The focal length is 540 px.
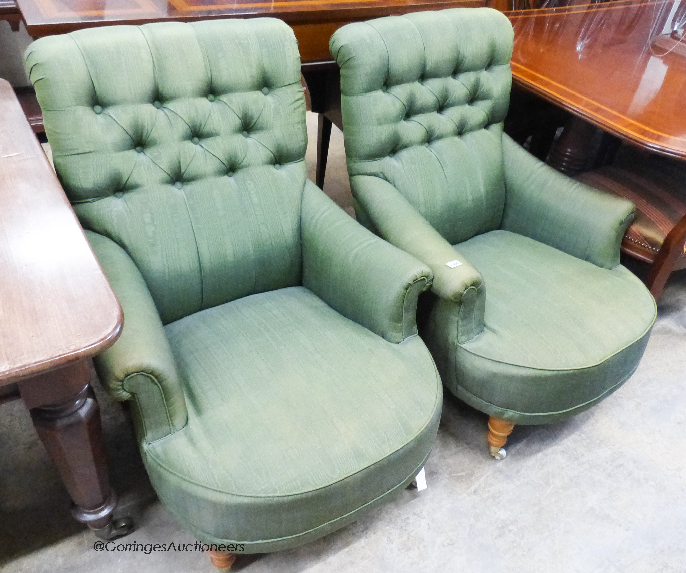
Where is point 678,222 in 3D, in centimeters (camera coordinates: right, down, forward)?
(93, -18, 148)

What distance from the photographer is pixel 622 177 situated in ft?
5.71

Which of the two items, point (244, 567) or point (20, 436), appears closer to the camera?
point (244, 567)

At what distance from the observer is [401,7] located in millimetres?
1666

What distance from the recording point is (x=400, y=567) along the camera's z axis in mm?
1163

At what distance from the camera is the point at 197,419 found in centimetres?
98

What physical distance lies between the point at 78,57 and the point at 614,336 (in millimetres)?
1300

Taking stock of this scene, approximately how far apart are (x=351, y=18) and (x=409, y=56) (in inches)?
13.5

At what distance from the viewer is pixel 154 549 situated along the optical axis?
1.16 metres

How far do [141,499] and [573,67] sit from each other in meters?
1.84

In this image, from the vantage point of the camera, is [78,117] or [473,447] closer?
[78,117]

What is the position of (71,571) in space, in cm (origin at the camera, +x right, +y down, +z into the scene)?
(-57, 60, 112)

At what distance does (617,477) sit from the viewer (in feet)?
4.51

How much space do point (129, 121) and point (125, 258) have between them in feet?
0.95

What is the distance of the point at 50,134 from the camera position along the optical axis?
3.57ft

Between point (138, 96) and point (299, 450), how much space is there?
0.79 m

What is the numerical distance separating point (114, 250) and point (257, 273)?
33cm

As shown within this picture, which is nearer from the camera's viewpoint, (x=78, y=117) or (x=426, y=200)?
(x=78, y=117)

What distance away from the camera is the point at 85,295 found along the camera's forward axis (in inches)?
29.6

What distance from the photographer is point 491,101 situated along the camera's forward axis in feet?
5.18

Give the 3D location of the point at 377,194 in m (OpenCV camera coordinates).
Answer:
(0.09, -0.24, 1.40)
